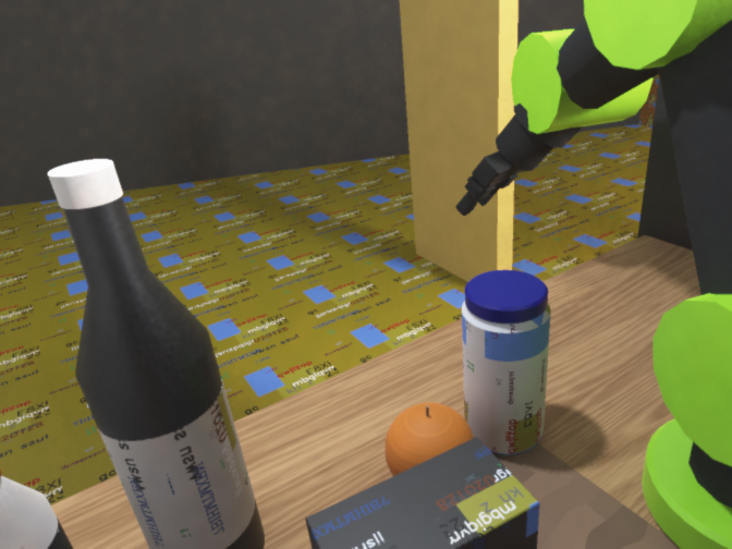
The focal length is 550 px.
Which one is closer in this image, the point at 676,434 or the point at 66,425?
the point at 676,434

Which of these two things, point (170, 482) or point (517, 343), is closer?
point (170, 482)

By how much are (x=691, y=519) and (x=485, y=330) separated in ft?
0.63

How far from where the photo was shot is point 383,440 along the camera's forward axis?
513 mm

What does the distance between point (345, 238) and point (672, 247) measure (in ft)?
5.91

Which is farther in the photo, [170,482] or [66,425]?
[66,425]

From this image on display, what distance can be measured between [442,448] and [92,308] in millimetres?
258

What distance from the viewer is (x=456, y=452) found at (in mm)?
393

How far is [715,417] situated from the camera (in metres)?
0.33

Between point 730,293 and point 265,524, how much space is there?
379 millimetres

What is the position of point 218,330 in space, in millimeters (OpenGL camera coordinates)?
(-494, -190, -1904)

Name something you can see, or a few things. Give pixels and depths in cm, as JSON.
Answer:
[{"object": "jar", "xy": [505, 358], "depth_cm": 42.6}, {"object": "bottle", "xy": [153, 381], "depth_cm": 31.7}]

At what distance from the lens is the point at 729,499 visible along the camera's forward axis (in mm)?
364

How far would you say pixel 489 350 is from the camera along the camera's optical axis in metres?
0.43

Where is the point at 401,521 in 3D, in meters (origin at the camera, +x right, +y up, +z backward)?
(0.023, -0.156, -0.348)

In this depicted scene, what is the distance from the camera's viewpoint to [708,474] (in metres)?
0.38

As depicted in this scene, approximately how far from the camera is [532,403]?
0.45 m

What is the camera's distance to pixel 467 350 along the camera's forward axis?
45.0 centimetres
